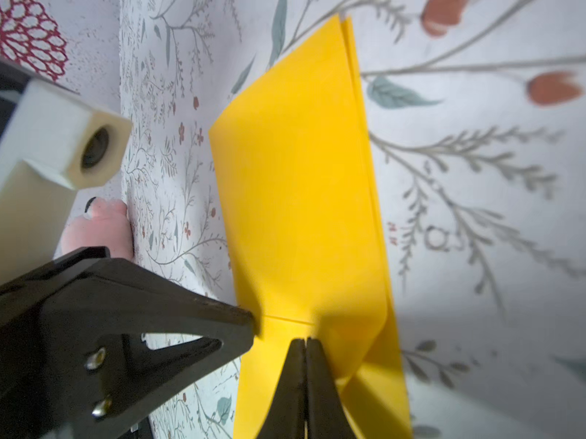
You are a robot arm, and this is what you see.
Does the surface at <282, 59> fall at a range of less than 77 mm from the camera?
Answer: no
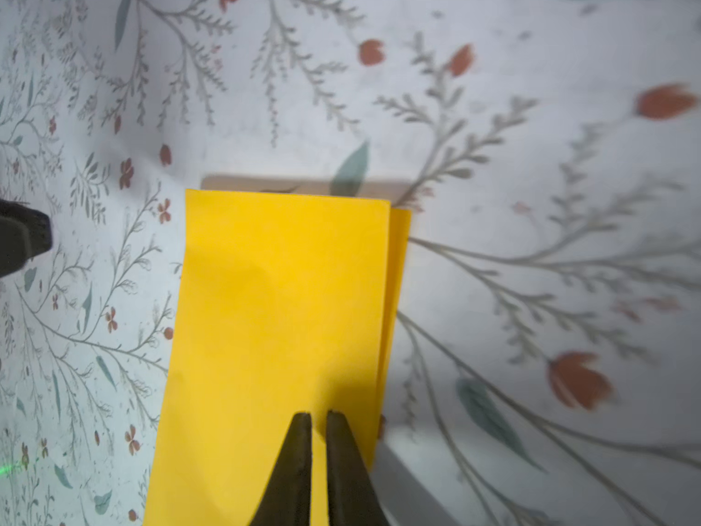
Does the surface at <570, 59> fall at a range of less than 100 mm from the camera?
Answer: yes
